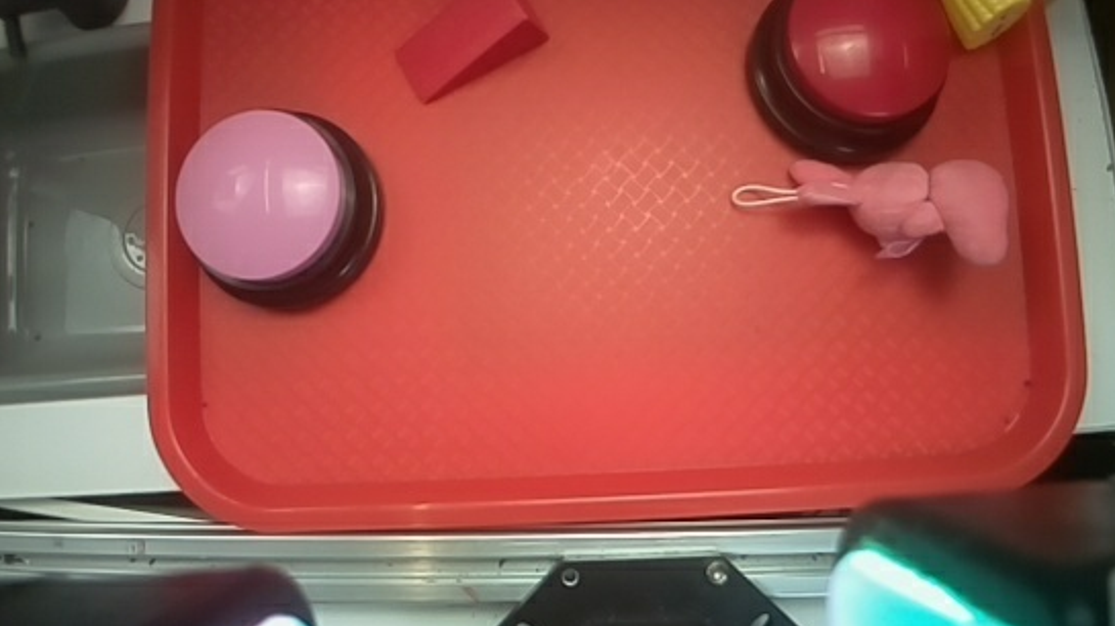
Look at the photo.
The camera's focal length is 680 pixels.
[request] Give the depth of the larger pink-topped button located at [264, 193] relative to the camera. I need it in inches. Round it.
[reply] 11 inches.
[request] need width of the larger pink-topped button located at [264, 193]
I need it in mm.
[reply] 72 millimetres.
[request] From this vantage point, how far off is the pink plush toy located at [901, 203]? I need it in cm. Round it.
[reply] 27 centimetres.
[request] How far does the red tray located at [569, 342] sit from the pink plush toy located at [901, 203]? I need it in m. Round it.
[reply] 0.15 metres.
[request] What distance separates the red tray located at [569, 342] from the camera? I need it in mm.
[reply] 295 millimetres.
